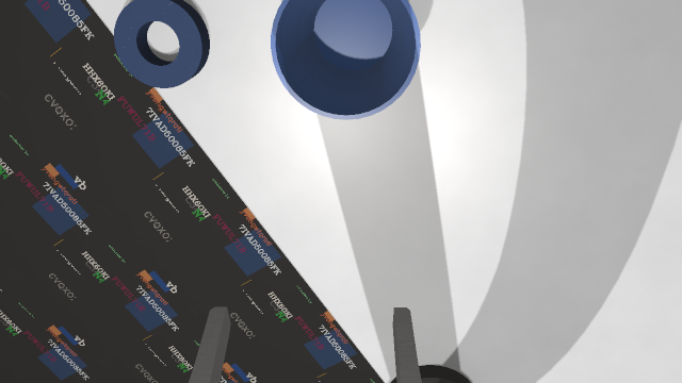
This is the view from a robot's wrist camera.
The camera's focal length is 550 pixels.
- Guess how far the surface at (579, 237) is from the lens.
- Roughly 17.9 in
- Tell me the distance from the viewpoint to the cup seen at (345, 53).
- Roughly 16.0 in
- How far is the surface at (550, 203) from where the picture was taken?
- Roughly 17.5 in
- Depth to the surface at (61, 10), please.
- Roughly 48.8 in
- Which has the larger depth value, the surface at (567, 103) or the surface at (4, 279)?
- The surface at (4, 279)
